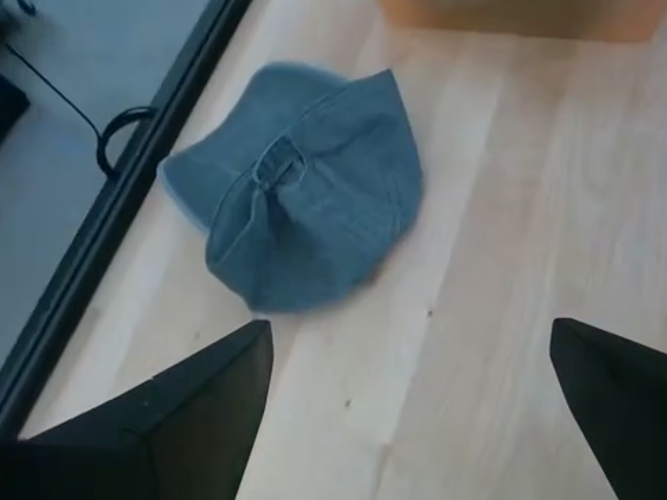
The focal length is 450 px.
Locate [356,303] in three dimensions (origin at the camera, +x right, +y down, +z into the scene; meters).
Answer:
(0.018, 0.040, 0.336)

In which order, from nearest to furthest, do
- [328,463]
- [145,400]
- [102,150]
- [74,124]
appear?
1. [145,400]
2. [328,463]
3. [102,150]
4. [74,124]

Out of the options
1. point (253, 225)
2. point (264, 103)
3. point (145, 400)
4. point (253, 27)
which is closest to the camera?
point (145, 400)

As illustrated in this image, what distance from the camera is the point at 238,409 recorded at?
0.286 feet

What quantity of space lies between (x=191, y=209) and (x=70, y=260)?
0.489 ft

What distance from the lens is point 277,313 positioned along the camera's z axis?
353 mm

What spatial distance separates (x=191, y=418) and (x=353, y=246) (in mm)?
265

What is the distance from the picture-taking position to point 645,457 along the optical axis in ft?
0.236

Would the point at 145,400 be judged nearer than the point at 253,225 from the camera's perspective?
Yes

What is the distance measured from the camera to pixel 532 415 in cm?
27.0

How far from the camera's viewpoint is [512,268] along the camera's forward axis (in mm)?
308

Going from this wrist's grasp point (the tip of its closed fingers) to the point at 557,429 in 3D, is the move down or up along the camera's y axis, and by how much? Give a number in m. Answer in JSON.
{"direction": "down", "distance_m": 0.089}

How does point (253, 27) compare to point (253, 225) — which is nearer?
point (253, 225)

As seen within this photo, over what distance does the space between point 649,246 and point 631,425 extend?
26.3 cm

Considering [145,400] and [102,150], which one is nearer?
[145,400]

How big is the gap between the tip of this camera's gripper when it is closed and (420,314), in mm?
215

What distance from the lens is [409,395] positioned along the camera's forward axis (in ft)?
0.980

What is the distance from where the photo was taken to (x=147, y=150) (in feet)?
1.456

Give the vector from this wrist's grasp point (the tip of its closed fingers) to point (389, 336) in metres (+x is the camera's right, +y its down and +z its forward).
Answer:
(0.023, 0.042, 0.210)

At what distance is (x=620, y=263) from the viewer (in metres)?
0.285

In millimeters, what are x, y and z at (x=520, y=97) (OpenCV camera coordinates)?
(153, -124, 357)

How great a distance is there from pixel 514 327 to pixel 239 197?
228mm

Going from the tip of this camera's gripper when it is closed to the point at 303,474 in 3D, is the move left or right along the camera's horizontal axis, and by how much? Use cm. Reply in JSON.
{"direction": "left", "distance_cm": 3.8}

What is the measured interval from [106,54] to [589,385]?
2.497m

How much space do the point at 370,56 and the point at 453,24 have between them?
0.264 ft

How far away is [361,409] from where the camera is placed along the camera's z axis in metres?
0.306

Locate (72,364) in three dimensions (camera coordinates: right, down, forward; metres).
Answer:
(-0.221, 0.098, 0.395)
